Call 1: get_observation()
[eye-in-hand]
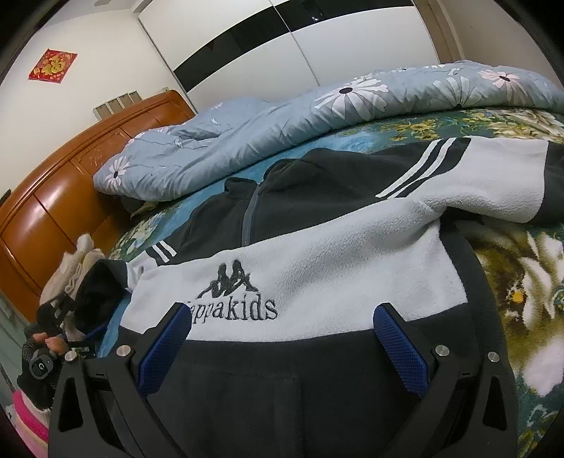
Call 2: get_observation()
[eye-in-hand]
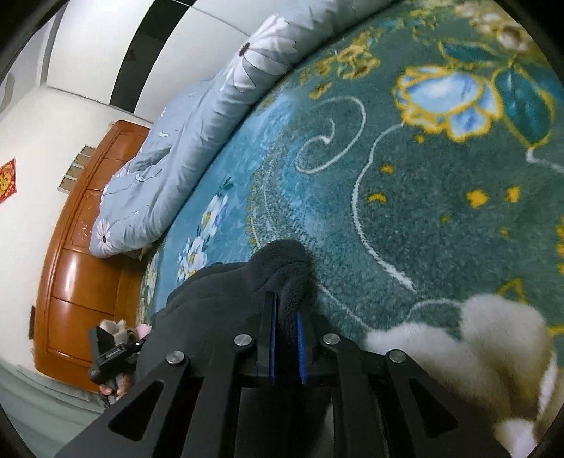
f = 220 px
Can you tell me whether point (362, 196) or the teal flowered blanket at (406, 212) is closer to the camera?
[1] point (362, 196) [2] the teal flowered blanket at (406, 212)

2

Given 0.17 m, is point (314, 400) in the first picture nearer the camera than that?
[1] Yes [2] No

1

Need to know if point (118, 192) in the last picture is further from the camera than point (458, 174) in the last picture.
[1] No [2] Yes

2

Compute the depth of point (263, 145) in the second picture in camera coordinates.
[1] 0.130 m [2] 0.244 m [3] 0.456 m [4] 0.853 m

2

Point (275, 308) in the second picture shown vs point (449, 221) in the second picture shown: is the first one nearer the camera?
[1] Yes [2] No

2

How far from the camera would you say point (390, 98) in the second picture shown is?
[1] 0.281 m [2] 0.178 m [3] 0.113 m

3

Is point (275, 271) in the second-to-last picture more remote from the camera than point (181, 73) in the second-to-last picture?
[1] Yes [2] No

2

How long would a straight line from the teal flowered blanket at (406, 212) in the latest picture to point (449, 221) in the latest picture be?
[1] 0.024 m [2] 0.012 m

1

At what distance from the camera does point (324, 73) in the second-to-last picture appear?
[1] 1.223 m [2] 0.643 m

1

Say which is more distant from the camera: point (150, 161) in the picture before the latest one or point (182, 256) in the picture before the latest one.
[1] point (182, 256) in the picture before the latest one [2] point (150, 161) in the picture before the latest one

2

